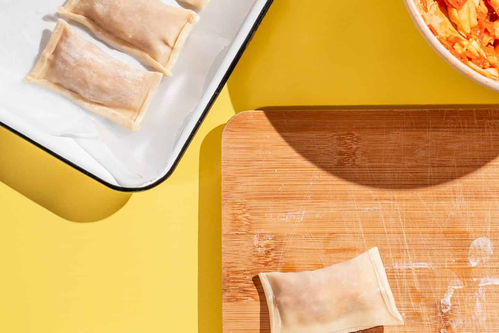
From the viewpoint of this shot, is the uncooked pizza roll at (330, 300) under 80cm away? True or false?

true

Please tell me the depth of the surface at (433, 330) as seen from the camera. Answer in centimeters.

53

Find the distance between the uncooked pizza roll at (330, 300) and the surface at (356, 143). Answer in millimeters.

97

